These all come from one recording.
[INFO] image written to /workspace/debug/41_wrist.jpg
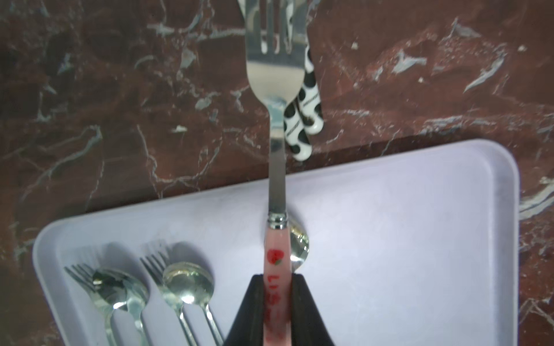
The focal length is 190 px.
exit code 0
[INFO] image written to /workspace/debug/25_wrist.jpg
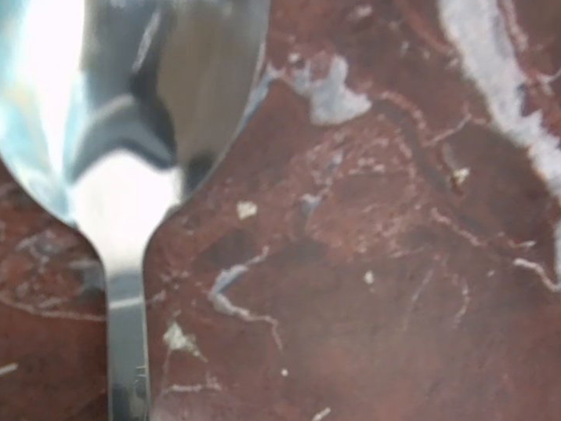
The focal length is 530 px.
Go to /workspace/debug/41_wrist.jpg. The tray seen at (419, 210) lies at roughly 16 cm from the camera.
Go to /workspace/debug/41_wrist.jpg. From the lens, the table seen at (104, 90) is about 15 cm away.
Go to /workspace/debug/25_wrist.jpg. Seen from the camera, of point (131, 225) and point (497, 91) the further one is point (497, 91).
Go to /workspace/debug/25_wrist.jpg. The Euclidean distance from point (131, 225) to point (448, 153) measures 6 cm.
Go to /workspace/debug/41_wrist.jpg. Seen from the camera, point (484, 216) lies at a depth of 16 cm.
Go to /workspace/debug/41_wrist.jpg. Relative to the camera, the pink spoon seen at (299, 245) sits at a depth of 15 cm.
